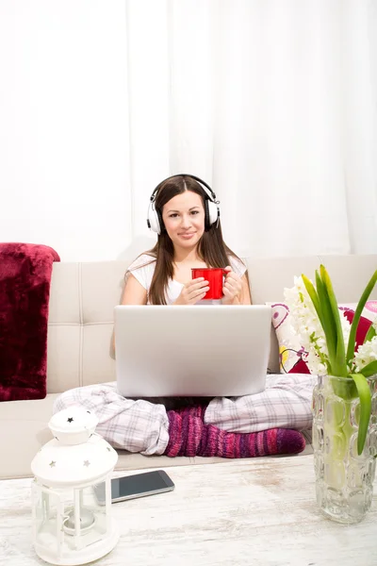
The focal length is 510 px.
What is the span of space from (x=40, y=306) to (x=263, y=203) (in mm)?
1081

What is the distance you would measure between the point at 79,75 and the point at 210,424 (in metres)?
1.56

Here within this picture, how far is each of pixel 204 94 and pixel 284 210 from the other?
609 mm

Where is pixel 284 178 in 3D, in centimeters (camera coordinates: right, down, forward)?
(43, -46, 226)

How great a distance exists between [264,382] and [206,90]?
139 centimetres

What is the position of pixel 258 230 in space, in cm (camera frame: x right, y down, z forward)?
(31, -23, 226)

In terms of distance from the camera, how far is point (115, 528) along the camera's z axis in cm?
74

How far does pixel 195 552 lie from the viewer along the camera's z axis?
2.30ft

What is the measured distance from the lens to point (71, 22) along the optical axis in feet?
6.82

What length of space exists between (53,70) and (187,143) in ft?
2.04

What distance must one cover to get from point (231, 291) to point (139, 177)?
30.9 inches

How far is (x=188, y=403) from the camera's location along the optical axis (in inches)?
56.3

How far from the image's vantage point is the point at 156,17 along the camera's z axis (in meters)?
2.10

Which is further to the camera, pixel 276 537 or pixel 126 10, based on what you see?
pixel 126 10

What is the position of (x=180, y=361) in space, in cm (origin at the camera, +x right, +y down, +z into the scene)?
(-2, 18, 119)

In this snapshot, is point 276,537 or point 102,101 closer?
point 276,537

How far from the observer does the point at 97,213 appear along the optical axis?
2.15 meters

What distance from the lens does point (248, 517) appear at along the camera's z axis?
783 millimetres

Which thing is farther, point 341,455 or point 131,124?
point 131,124

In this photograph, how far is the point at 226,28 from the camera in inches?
85.3

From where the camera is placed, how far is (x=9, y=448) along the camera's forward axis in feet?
4.12
